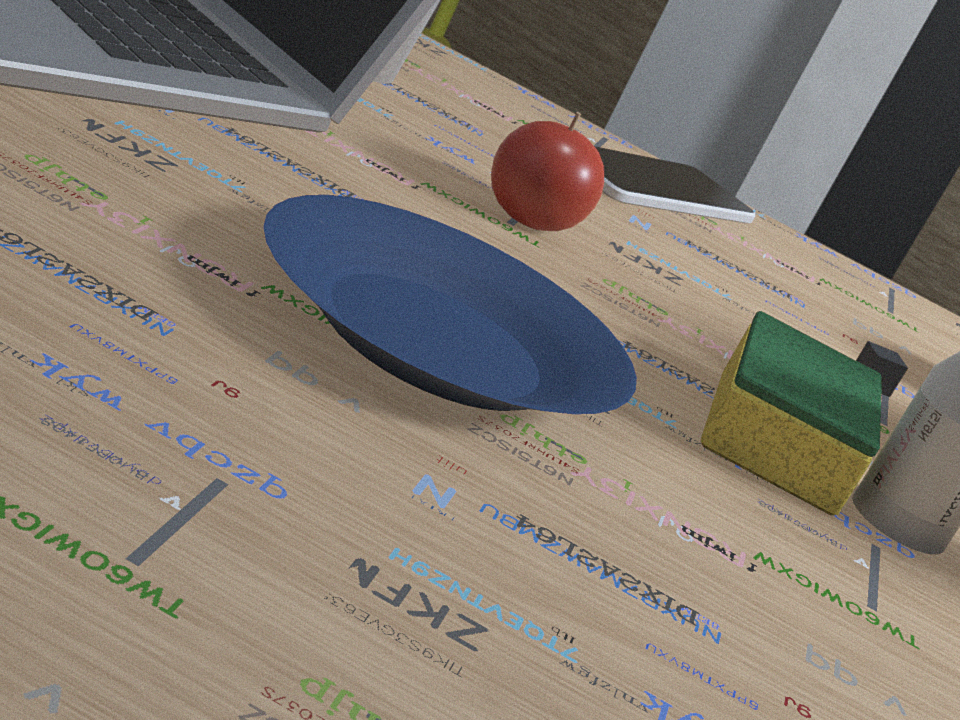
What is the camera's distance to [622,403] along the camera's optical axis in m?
0.643

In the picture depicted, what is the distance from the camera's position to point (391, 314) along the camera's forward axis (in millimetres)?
668

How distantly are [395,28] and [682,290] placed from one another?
0.697 ft

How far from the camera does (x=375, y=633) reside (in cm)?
46.7

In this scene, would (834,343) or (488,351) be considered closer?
(488,351)

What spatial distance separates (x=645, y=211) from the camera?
39.29 inches

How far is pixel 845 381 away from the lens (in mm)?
741

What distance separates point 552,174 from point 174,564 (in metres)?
0.427

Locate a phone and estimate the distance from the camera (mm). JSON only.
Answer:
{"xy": [668, 187], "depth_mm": 1041}

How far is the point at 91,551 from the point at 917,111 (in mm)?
2620

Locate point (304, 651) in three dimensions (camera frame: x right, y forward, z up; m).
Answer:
(-0.049, 0.444, -0.081)

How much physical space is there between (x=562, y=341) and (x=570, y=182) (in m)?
0.155

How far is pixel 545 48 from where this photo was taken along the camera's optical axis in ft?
14.623

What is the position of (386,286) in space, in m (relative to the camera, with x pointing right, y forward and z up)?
(-0.040, 0.693, 0.032)

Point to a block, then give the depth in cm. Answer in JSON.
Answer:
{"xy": [884, 365], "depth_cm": 87.4}

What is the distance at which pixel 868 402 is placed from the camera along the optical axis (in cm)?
72.8

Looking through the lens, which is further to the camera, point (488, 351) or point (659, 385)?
point (659, 385)

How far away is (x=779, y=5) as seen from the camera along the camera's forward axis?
3215mm

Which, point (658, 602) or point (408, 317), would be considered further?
point (408, 317)
